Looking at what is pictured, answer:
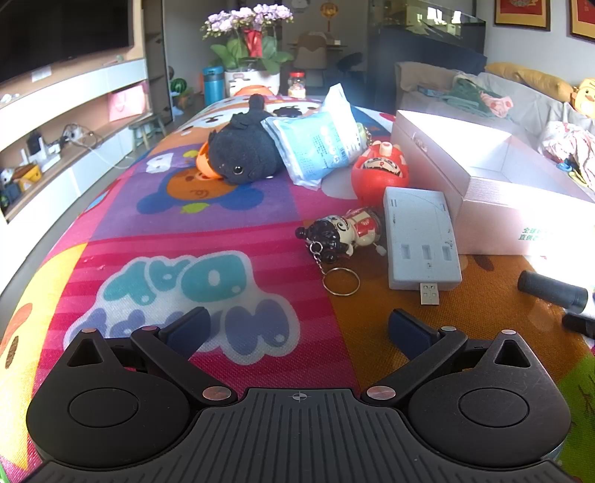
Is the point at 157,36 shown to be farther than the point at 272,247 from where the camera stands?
Yes

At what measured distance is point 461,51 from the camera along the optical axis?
1.52 m

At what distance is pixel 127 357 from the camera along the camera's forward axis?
7.9cm

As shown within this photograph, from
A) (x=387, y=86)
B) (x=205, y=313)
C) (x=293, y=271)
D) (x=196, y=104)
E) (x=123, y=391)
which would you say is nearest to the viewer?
(x=123, y=391)

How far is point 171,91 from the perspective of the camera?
93.64 inches

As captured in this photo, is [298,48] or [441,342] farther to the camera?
[298,48]

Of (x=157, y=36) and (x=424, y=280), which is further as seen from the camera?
(x=157, y=36)

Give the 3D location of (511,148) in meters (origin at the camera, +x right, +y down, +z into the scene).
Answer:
(0.314, -0.143, 0.300)

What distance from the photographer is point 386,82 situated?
1.80 meters

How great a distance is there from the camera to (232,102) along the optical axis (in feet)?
1.71

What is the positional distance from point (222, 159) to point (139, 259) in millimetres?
120

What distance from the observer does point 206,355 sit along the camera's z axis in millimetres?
135

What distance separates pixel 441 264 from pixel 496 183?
0.244 feet

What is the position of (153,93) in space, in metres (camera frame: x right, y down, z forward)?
(-1.348, -1.413, 2.052)

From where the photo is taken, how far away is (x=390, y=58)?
168.0 centimetres

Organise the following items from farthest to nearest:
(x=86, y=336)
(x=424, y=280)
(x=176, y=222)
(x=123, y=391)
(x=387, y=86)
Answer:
(x=387, y=86)
(x=176, y=222)
(x=424, y=280)
(x=86, y=336)
(x=123, y=391)

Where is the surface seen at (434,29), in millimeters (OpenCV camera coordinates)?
(1151, -1814, 1584)

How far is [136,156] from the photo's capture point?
173.6cm

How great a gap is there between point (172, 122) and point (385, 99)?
78.47 inches

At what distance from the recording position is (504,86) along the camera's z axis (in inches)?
48.61

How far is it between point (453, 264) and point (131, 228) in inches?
10.15

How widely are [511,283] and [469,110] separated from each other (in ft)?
4.56

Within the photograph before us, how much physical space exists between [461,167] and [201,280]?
0.20 meters
